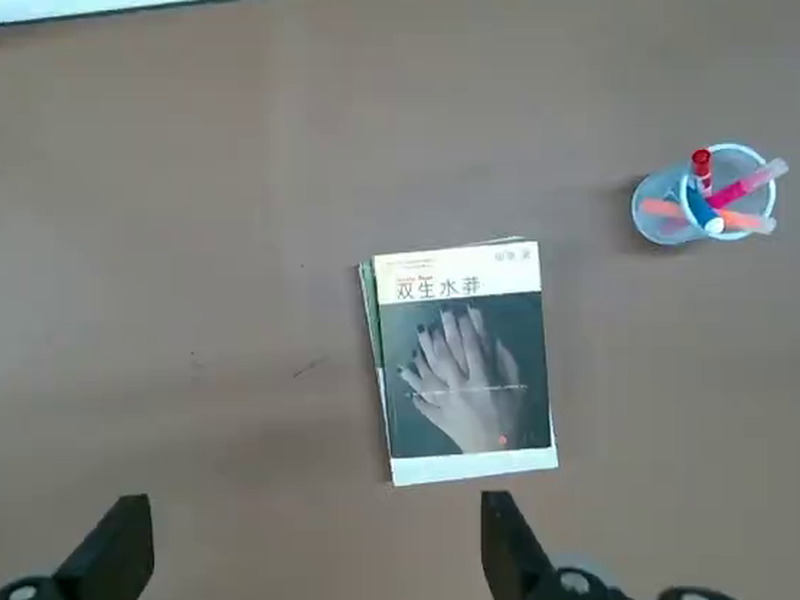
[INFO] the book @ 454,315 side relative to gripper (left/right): right
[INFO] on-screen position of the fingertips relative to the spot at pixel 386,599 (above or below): above
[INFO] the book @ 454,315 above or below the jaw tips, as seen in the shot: above
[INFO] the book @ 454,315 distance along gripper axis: 0.415 m
